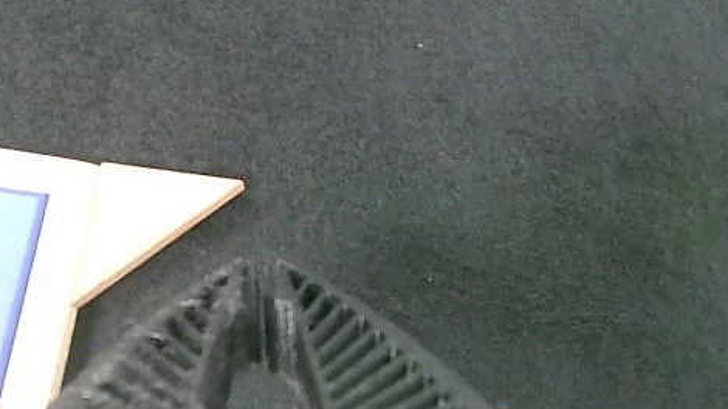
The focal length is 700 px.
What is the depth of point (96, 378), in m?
0.098
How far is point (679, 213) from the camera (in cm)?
19.4
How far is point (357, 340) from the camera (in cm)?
11.0
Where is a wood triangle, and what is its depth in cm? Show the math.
Location: (146, 223)
Endpoints: (102, 163), (163, 249)
Span in pixels = sqrt((163 - 102)^2 + (249 - 163)^2) = 105 px
Real span ≈ 2.6 cm
Depth = focal length * real span / span in pixels = 700 * 2.6 / 105 = 17.3 cm
